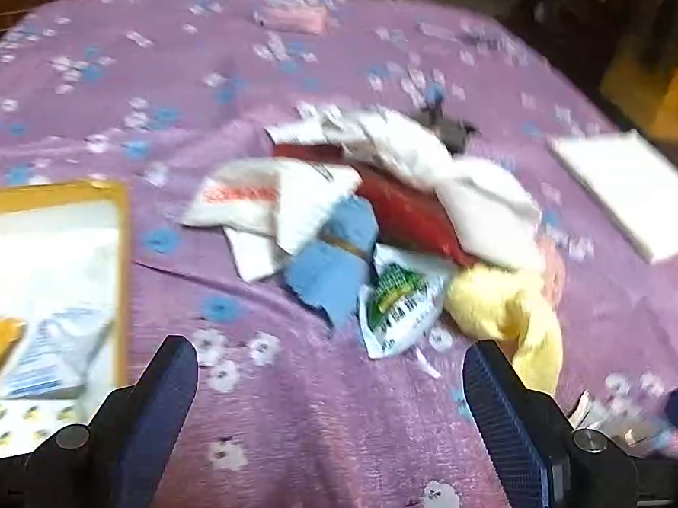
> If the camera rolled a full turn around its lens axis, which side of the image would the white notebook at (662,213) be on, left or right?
right
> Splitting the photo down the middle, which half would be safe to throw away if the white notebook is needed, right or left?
left
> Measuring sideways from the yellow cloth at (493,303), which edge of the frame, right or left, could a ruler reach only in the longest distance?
left
